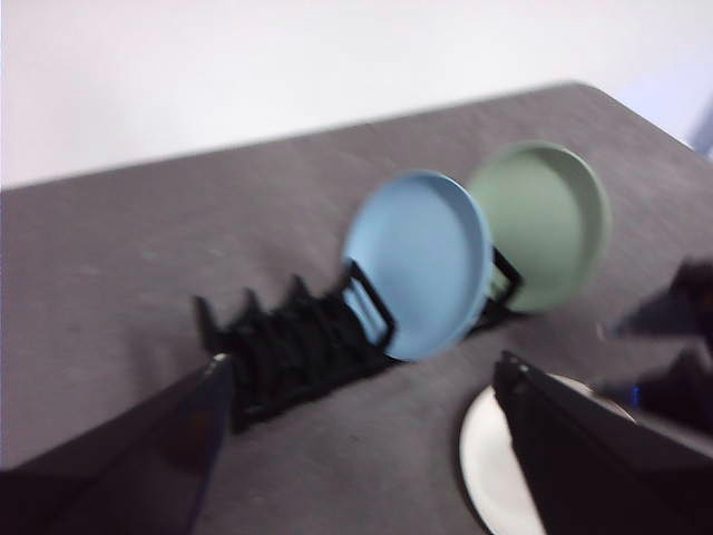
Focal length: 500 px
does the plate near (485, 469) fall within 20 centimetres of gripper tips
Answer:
No.
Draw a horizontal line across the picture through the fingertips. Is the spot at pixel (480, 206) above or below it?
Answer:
Above.
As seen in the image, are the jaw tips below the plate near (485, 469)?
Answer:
No.
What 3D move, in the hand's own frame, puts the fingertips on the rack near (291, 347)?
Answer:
Left by 8.0 centimetres / down by 20.1 centimetres / forward by 36.9 centimetres.
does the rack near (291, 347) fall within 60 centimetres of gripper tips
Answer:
Yes.
